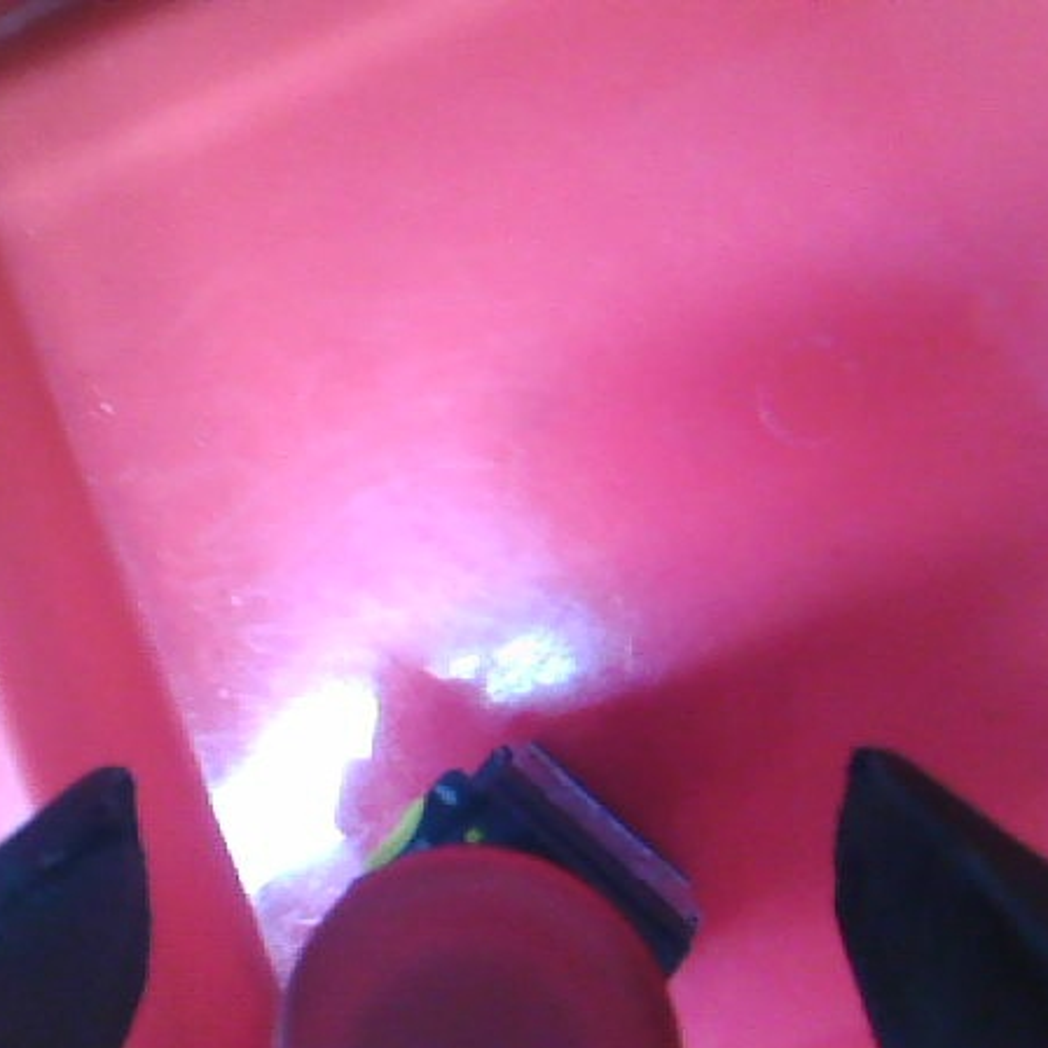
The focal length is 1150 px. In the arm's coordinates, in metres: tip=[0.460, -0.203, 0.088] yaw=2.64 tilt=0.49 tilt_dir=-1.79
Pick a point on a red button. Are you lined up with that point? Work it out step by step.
Red button: pixel (483, 986)
Spot straight below the gripper: (515, 850)
Gap right in the picture ≈ 0.000 m
Gap up in the picture ≈ -0.008 m
Picture right, in the arm's axes = (cos(yaw), sin(yaw)) = (cos(2.64), sin(2.64)) = (-0.877, 0.481)
Picture up, in the arm's axes = (-sin(yaw), cos(yaw)) = (-0.481, -0.877)
Move = gap right × picture right + gap up × picture up = 0.000 × (-0.877, 0.481) + (-0.008) × (-0.481, -0.877) = (0.004, 0.007) m
Target = tip + move = (0.460, -0.203) + (0.004, 0.007) = (0.464, -0.196) m
Distance to move = √(0.004² + 0.007²) = 0.008 m
Lined up (within 0.02 m)? 0.008 < 0.02, so yes
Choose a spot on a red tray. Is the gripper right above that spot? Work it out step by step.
Red tray: pixel (728, 377)
Spot straight below the gripper: (515, 850)
Gap right in the picture ≈ 0.026 m
Gap up in the picture ≈ 0.062 m
Picture right, in the arm's axes = (cos(yaw), sin(yaw)) = (cos(2.64), sin(2.64)) = (-0.877, 0.481)
Picture up, in the arm's axes = (-sin(yaw), cos(yaw)) = (-0.481, -0.877)
Move = gap right × picture right + gap up × picture up = 0.026 × (-0.877, 0.481) + 0.062 × (-0.481, -0.877) = (-0.053, -0.042) m
Target = tip + move = (0.460, -0.203) + (-0.053, -0.042) = (0.407, -0.245) m
Distance to move = √((-0.053)² + (-0.042)²) = 0.068 m
Lined up (within 0.02 m)? 0.068 ≥ 0.02, so no
